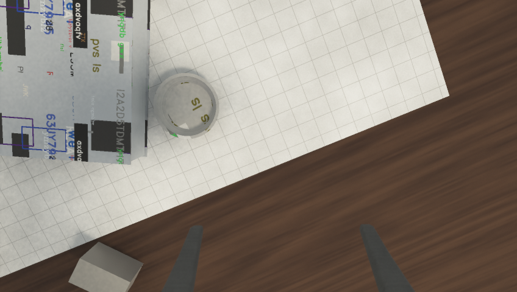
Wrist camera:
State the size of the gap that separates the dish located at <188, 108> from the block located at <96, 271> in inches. 5.0
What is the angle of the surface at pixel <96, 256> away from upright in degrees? 0
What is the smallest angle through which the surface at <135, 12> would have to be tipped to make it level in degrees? 84
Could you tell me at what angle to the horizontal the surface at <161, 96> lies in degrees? 65
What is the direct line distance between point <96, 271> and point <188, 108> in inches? 6.2
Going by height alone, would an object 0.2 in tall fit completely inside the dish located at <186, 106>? yes
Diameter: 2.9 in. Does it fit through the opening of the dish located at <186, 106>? no
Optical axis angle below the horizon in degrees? 82
